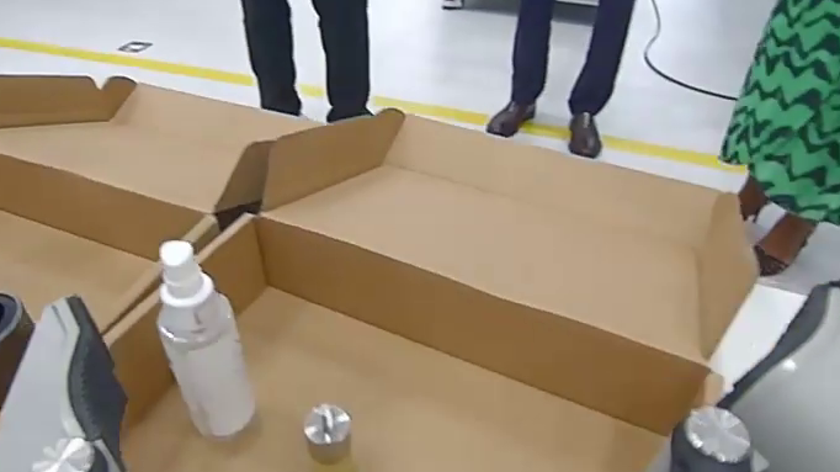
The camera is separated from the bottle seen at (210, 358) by 12in.
